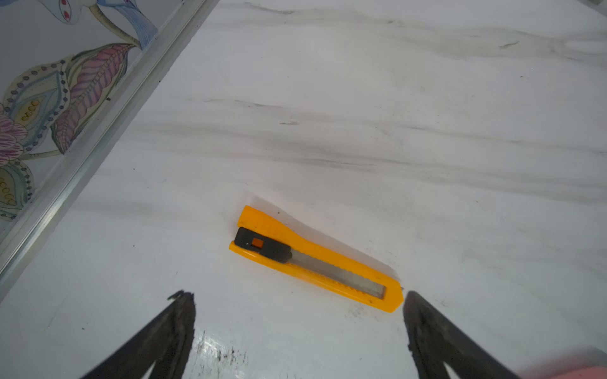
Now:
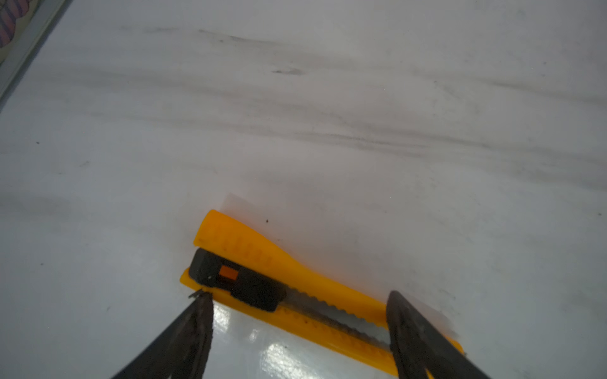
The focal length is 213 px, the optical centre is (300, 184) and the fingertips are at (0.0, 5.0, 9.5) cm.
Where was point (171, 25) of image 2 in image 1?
[218, 97]
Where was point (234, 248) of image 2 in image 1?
[261, 227]
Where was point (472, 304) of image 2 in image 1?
[407, 260]
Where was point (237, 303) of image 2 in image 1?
[262, 259]
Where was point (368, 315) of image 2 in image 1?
[342, 265]
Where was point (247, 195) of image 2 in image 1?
[265, 196]
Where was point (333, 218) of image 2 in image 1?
[319, 209]
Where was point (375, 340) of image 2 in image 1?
[347, 281]
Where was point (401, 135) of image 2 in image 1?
[358, 159]
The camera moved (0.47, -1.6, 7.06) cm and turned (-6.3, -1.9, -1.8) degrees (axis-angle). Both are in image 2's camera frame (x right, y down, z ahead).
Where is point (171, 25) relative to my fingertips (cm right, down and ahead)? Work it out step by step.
Same point in image 1: (218, 97)
Lens distortion: small
With the camera's turn undone = (218, 97) rotated by (6.3, 1.9, 1.8) degrees = (225, 67)
Shift in x = 225 - 171 = 54 px
Pixels from centre = 225 - 300 = -75 px
Depth = (focal length · move right - pixels from centre · move ahead) / shift = (213 · 0.47 - (-75) · 7.06) / 54 = (100.11 - (-529.5)) / 54 = 629.61 / 54 = 11.7 cm
Right of the camera ≈ -7.1 cm
Down from the camera ≈ -8.2 cm
From the fingertips = (right, down, depth) - fingertips = (-7.1, -8.2, 11.7) - (0.0, 5.0, 9.5) = (-7.1, -13.2, 2.2) cm
Would the fingertips close on that exact spot? no
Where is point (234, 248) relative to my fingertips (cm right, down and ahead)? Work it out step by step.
Same point in image 1: (261, 227)
Lens distortion: small
With the camera's turn undone = (261, 227) rotated by (6.3, 1.9, 1.8) degrees = (268, 202)
Shift in y = 202 - 248 = -46 px
Pixels from centre = 202 - 184 = 18 px
Depth = (focal length · move down - pixels from centre · move ahead) / shift = (213 · (-1.6) - 18 · 7.06) / (-46) = (-340.8 - 127.08) / (-46) = -467.88 / (-46) = 10.2 cm
Right of the camera ≈ -3.2 cm
Down from the camera ≈ 2.9 cm
From the fingertips = (right, down, depth) - fingertips = (-3.2, 2.9, 10.2) - (0.0, 5.0, 9.5) = (-3.2, -2.1, 0.7) cm
Would the fingertips close on that exact spot? no
